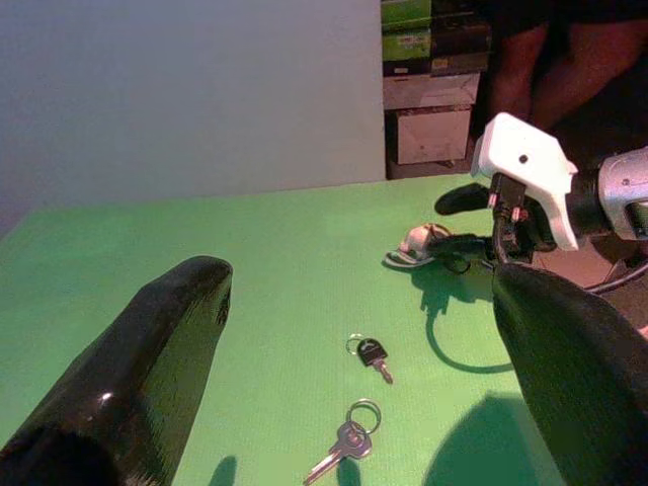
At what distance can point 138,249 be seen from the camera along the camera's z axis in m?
0.46

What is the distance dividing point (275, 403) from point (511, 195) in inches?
8.60

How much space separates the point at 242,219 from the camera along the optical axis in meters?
0.49

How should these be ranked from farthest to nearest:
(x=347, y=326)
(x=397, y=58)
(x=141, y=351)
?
(x=397, y=58)
(x=347, y=326)
(x=141, y=351)

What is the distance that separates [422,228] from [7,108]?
18.51 inches

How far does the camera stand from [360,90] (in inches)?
17.49

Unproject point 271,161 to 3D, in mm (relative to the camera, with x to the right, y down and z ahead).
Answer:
(-71, -101, 501)

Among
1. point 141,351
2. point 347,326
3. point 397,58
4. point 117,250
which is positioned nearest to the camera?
point 141,351

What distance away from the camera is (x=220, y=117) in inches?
18.26

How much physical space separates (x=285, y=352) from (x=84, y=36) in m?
0.37

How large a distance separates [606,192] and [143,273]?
0.41 meters

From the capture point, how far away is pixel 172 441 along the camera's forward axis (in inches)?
2.89

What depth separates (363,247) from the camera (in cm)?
42.6

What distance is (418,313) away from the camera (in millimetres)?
354

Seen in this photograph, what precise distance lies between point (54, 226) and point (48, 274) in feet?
0.32

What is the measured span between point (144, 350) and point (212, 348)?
1.28 inches

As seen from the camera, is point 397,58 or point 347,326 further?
point 397,58

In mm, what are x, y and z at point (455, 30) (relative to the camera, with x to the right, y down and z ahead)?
(264, -455, 871)

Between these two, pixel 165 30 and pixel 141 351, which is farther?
pixel 165 30

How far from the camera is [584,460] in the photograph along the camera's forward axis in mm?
68

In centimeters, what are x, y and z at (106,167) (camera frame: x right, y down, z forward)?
(-27.6, -9.6, 50.5)

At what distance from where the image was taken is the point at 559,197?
26.6cm

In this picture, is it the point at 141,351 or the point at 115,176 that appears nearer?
the point at 141,351
